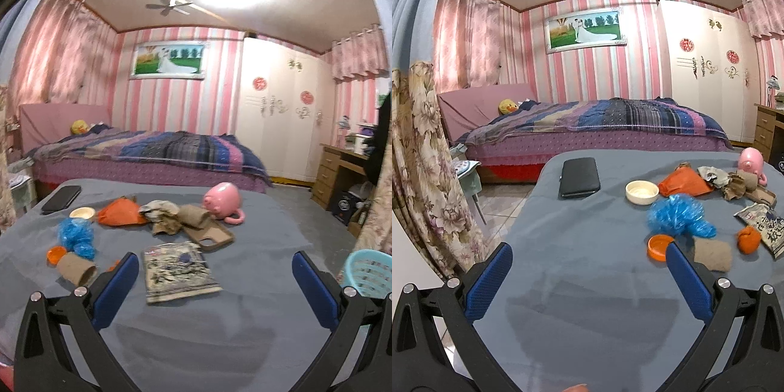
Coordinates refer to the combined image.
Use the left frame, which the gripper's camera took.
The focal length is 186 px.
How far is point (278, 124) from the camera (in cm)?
236.6
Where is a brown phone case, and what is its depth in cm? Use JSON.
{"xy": [210, 238], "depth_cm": 34.9}
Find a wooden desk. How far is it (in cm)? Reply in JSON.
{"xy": [340, 178], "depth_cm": 171.7}
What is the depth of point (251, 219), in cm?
43.5
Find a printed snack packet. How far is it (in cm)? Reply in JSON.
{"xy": [177, 271], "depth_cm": 24.0}
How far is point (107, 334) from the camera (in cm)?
14.1
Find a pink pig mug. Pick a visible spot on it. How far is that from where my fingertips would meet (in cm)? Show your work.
Where the fingertips would meet: pixel (216, 248), depth ≈ 12.9 cm
Pink pig mug: pixel (222, 201), depth ≈ 40.4 cm
Forward = object depth − fingertip depth = 40.4 − 12.9 = 27.5 cm
Right of the fingertips ≈ 1.7 cm
Down from the fingertips ≈ -2.9 cm
Straight-line distance = √(forward² + right² + down²) = √(27.5² + 1.7² + (-2.9)²) = 27.7 cm
